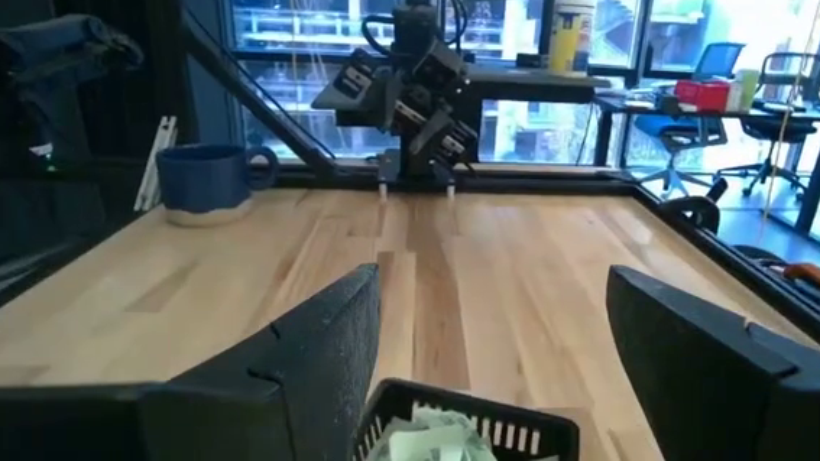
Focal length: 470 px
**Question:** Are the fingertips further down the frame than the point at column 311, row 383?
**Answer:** no

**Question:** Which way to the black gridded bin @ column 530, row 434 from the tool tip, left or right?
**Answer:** right

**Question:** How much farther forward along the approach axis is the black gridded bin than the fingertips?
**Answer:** 9.8 cm

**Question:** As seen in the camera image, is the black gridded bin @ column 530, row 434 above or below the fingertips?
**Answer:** below

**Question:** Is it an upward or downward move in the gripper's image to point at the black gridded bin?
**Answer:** down

